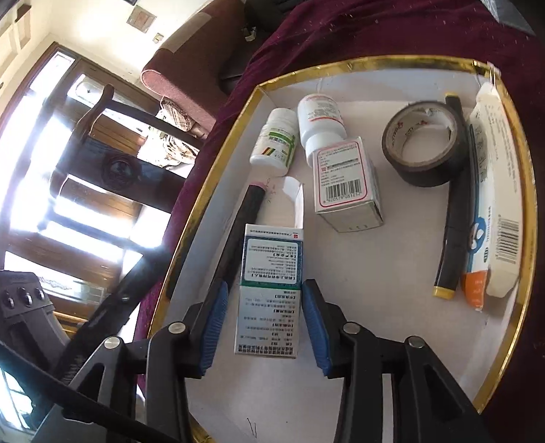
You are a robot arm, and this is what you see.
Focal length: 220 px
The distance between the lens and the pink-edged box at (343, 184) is 114 millimeters.
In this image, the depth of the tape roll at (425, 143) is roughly 117 millimeters.
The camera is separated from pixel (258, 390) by 128 millimeters.
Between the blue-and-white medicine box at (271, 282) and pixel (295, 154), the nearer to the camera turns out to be the blue-and-white medicine box at (271, 282).
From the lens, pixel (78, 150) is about 403 millimeters away.
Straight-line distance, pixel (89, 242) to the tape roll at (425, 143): 3313 millimeters.
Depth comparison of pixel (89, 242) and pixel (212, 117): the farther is pixel (89, 242).
